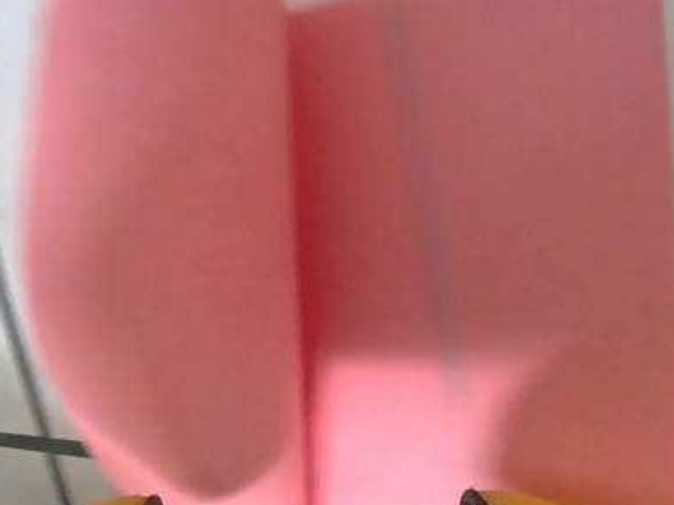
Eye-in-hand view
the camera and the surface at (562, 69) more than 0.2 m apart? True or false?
false

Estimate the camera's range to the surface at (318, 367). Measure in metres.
0.110 m

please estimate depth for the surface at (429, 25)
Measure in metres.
0.088 m

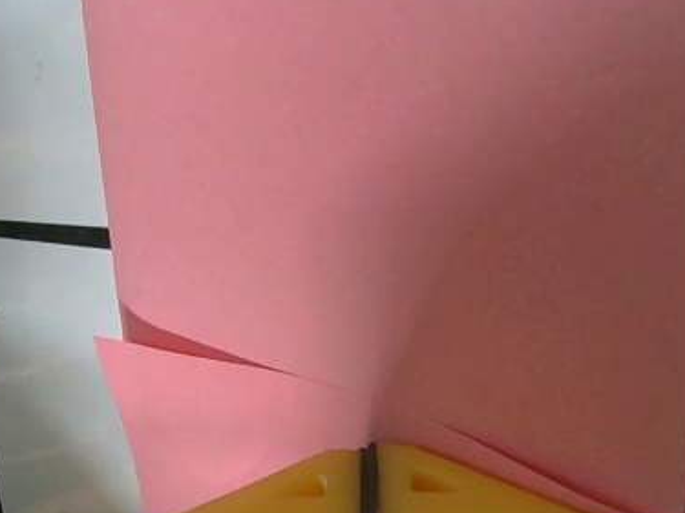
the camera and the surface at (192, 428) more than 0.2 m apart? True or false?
false

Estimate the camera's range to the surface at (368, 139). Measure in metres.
0.085 m

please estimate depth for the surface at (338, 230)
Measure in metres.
0.091 m

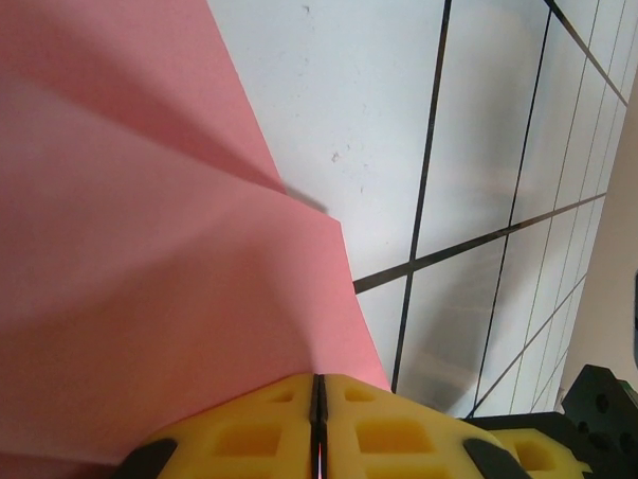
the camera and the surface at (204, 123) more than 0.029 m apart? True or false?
true

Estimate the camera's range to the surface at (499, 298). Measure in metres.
0.219 m

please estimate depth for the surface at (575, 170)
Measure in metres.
0.311 m

